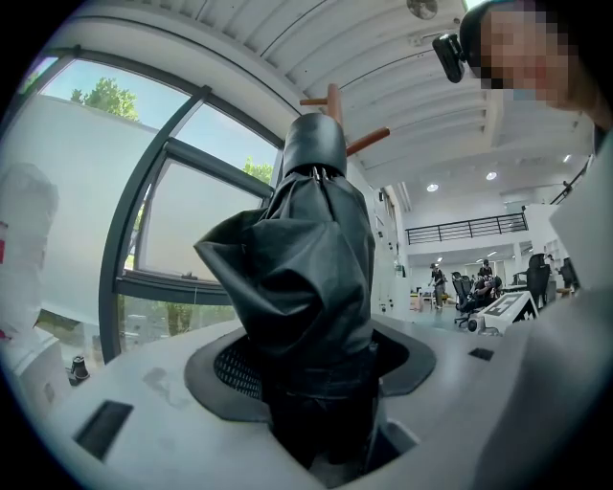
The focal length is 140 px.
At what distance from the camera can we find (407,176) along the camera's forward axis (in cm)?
167.3

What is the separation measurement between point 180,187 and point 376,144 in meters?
2.158

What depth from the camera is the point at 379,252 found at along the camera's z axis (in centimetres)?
88.4

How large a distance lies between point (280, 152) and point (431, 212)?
7.623 metres

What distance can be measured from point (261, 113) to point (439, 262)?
27.150 feet

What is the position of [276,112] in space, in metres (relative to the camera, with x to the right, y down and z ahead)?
(-0.299, -1.212, 1.035)

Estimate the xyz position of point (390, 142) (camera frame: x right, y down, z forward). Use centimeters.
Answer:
(103.9, -131.3, 148.0)

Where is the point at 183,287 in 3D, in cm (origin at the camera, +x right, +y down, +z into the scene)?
(-69.0, 23.8, 63.1)

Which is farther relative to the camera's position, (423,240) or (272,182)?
(423,240)

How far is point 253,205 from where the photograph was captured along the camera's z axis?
1149 millimetres

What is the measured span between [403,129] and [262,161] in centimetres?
164.9

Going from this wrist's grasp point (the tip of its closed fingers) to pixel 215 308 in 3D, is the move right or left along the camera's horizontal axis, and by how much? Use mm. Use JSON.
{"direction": "left", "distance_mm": 631}

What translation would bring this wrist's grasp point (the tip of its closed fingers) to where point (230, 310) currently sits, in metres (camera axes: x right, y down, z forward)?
(-0.560, 0.413, 0.783)

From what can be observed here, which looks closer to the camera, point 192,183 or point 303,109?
point 192,183

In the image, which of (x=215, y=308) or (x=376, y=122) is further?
(x=376, y=122)

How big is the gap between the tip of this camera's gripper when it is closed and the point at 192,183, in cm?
115.6

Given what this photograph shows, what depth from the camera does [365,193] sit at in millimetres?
818

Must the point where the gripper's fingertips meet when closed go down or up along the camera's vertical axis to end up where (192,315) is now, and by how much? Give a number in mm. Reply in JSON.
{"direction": "down", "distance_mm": 394}

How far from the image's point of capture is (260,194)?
112.2 centimetres

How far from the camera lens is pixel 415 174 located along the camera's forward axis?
160.3 cm

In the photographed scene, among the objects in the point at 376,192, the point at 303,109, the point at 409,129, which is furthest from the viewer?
the point at 376,192

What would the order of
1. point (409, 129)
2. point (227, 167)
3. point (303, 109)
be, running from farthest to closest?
point (409, 129), point (303, 109), point (227, 167)

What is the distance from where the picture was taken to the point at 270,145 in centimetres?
131.1

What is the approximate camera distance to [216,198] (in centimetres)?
92.4

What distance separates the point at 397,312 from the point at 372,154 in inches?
78.88

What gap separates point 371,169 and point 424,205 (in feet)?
20.480

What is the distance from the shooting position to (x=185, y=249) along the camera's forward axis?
768 mm
